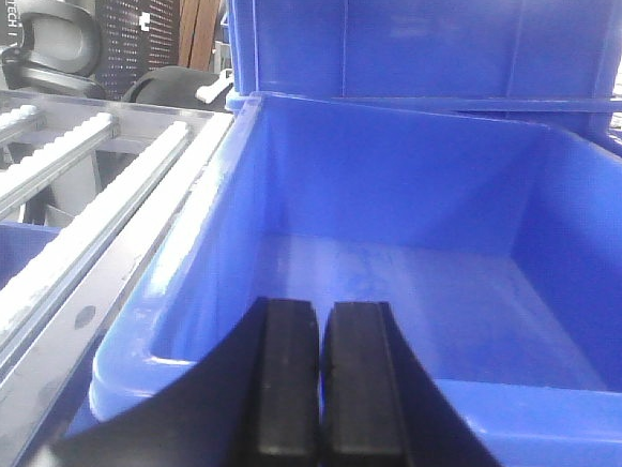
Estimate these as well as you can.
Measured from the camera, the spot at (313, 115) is 23 inches away.
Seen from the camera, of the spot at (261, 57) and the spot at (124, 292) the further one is the spot at (261, 57).
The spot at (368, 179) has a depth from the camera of 24 inches.
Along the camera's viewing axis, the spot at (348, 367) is 4 inches out.
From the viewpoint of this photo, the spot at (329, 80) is 23 inches away.
